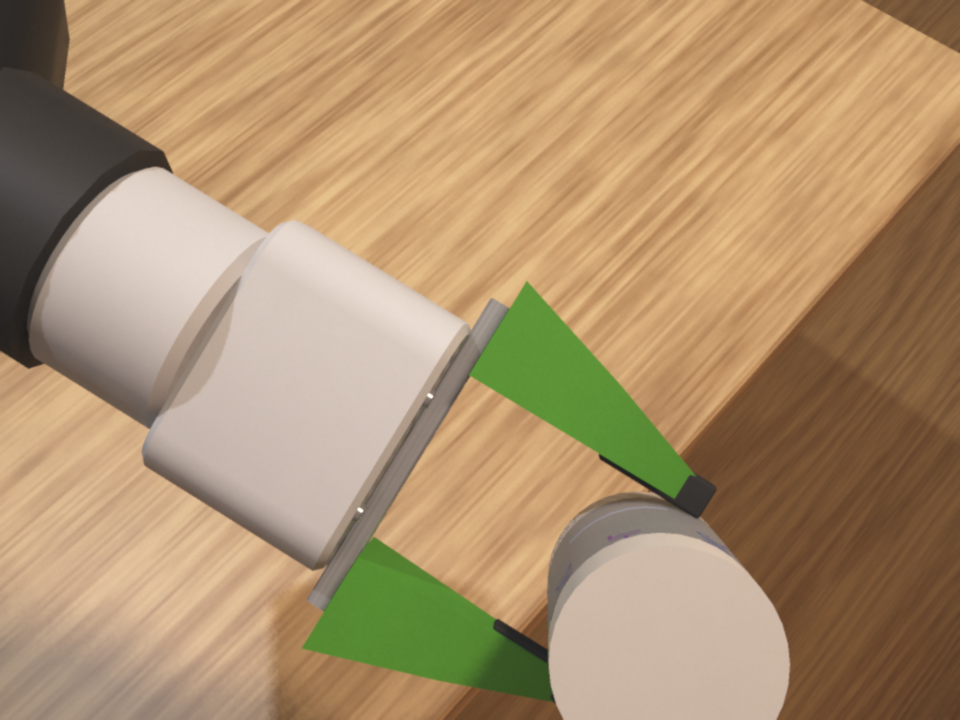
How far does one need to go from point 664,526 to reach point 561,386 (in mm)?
46

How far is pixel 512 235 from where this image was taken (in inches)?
26.10

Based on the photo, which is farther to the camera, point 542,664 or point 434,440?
point 434,440

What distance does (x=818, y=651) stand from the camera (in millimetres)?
1172

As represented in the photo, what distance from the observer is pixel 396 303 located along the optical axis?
28.3cm

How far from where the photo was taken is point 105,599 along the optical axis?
556 millimetres

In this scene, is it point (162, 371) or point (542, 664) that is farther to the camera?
point (542, 664)

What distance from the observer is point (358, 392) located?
0.281m

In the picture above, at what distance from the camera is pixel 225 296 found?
11.07 inches

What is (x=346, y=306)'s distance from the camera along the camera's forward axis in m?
0.281

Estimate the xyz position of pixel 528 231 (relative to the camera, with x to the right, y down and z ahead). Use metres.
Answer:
(0.028, -0.075, 0.664)

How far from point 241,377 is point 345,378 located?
0.026 meters

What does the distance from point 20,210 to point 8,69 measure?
0.150 feet

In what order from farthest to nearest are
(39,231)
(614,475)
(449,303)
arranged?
(449,303)
(614,475)
(39,231)

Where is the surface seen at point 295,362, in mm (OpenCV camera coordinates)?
(-46, 1, 282)

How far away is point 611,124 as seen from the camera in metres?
0.705

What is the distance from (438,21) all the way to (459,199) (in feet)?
0.492
